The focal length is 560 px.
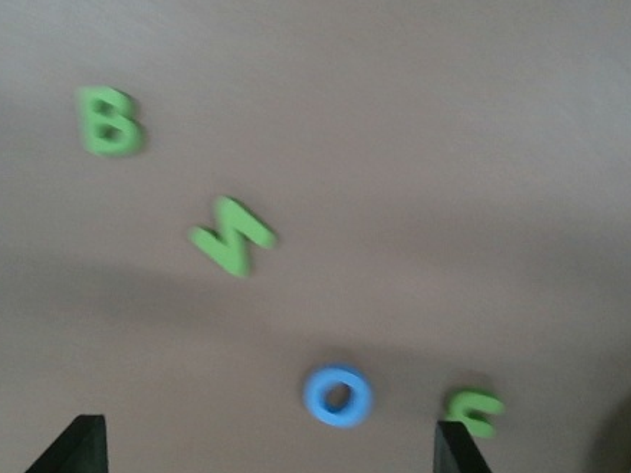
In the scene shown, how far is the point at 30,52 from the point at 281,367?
0.661ft

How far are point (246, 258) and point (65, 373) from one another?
0.121 meters

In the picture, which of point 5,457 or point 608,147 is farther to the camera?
point 5,457

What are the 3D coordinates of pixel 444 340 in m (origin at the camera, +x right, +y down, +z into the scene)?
(0.068, 0.054, 0.294)

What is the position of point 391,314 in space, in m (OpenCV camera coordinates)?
(0.039, 0.040, 0.291)

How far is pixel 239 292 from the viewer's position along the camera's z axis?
0.290 m

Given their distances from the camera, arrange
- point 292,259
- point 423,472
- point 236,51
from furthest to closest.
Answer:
point 423,472
point 292,259
point 236,51

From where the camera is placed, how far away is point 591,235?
0.282 m

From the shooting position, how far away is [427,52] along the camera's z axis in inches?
10.41

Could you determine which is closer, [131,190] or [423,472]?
[131,190]

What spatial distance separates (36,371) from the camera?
30.0cm

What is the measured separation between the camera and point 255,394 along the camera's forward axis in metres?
0.301

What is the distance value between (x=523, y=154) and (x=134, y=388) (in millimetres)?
237

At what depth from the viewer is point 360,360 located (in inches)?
11.68

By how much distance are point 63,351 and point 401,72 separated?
0.228 m

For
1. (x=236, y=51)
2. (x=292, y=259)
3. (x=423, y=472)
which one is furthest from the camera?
(x=423, y=472)

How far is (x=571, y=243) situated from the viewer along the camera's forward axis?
0.927 feet

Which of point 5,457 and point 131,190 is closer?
point 131,190

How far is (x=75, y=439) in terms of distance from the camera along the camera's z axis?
132 millimetres

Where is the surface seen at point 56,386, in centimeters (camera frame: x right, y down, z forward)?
(-14.2, 8.2, 30.2)

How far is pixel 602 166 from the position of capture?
27.4 cm

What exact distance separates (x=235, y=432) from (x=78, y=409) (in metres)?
0.088

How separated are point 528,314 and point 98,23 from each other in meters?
0.258
